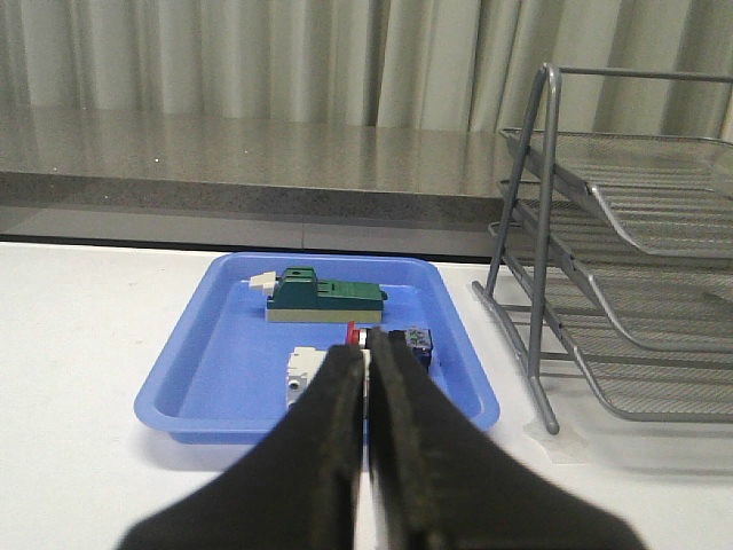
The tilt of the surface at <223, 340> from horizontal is 1°.
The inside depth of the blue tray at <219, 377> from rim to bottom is 2.9 centimetres.
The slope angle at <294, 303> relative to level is 87°.
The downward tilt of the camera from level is 23°.
